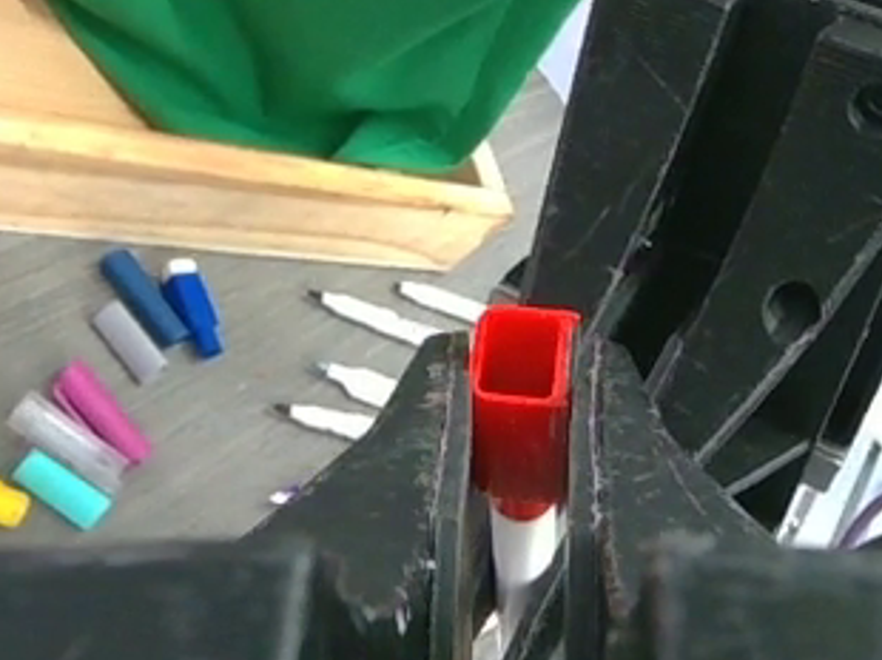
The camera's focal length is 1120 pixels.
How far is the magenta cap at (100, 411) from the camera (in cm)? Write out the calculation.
True span: about 4.1 cm
Opposite edges: (61, 373), (146, 457)
Span in pixels = sqrt((146 - 61)^2 + (457 - 373)^2) = 120 px
Distance = focal length * true span / span in pixels = 1120 * 4.1 / 120 = 38.3 cm
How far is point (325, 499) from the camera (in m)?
0.089
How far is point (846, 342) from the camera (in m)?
0.191
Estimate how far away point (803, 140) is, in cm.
16.9
